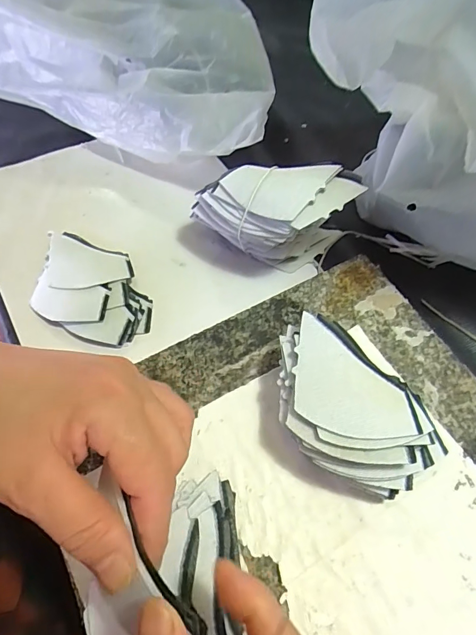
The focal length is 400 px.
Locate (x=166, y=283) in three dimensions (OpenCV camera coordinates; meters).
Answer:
(-0.066, -0.032, 0.368)

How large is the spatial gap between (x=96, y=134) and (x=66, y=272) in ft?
0.574

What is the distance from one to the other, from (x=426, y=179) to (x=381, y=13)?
125 mm

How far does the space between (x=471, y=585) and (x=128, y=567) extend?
20.1 centimetres

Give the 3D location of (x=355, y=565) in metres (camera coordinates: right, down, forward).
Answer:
(0.070, 0.147, 0.236)

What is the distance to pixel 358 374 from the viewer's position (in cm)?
24.2

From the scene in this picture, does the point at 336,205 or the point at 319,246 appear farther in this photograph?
the point at 319,246

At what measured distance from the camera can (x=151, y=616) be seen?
15.0 centimetres

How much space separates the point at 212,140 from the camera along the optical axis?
1.236 ft

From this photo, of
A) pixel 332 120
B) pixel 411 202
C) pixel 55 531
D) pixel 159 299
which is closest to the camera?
pixel 55 531

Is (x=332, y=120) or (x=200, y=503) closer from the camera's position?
(x=200, y=503)

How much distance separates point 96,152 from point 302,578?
1.472 ft

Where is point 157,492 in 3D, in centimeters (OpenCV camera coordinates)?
(-3.3, 7.3, 16.5)

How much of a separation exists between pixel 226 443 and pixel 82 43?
42.8 centimetres

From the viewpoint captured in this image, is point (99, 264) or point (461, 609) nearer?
point (461, 609)

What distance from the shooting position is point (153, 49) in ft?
1.336

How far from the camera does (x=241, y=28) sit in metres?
0.433

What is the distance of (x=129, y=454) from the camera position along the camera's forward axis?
0.534 ft

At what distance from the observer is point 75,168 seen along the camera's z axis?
17.44 inches

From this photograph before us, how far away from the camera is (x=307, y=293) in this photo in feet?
1.082

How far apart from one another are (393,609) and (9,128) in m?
0.594

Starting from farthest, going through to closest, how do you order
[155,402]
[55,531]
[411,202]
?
[411,202], [155,402], [55,531]

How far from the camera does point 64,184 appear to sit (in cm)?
43.2
